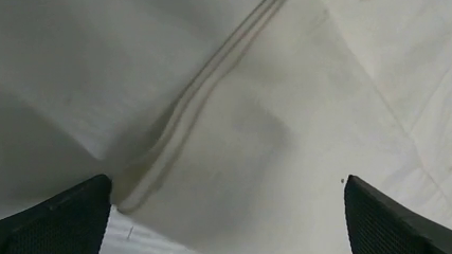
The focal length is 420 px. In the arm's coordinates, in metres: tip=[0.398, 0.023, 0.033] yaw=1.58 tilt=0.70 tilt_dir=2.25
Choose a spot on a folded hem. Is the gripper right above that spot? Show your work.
Folded hem: pixel (186, 113)
Spot straight below the gripper: (195, 156)
Gap right in the image ~ -0.003 m
Gap up in the image ~ 0.019 m
Image right, in the arm's axes = (cos(yaw), sin(yaw)) = (cos(1.58), sin(1.58)) = (-0.009, 1.000)
Image up, in the arm's axes = (-sin(yaw), cos(yaw)) = (-1.000, -0.009)
Move = gap right * image right + gap up * image up = -0.003 * (-0.009, 1.000) + 0.019 * (-1.000, -0.009) = (-0.019, -0.003) m
Goal = tip + move = (0.398, 0.023) + (-0.019, -0.003) = (0.379, 0.020) m
Distance to move = sqrt((-0.019)**2 + (-0.003)**2) = 0.019 m
Lined up (within 0.02 m)? 0.019 < 0.02, so yes
